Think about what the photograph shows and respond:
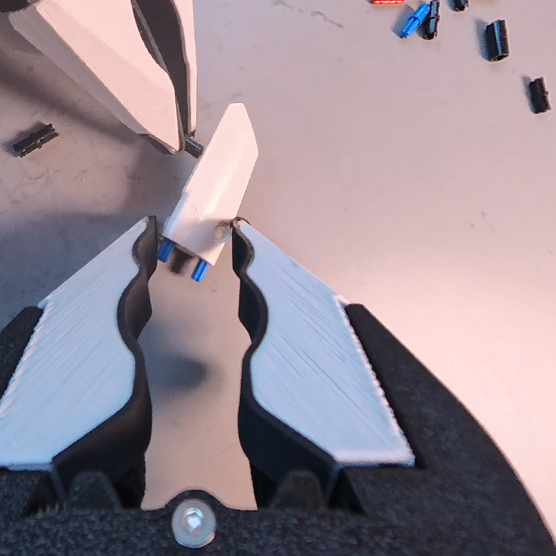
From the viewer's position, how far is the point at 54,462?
58 mm

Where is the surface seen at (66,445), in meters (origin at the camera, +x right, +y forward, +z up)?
(-0.034, 0.060, -0.027)

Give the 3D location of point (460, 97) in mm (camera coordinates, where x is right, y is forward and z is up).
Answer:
(80, 205, 84)

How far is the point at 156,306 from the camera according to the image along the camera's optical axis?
0.15m

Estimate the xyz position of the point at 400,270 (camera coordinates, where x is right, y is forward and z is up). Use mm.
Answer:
(49, 190, 3)

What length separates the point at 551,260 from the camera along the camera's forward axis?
0.22 m

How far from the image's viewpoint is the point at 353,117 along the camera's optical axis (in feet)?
0.60

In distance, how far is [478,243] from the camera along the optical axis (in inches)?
8.11

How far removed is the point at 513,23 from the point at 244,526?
25.3 cm

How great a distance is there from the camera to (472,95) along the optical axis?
0.21m

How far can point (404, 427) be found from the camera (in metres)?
0.07

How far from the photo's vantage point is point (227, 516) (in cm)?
5.3

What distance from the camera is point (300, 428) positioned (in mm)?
70
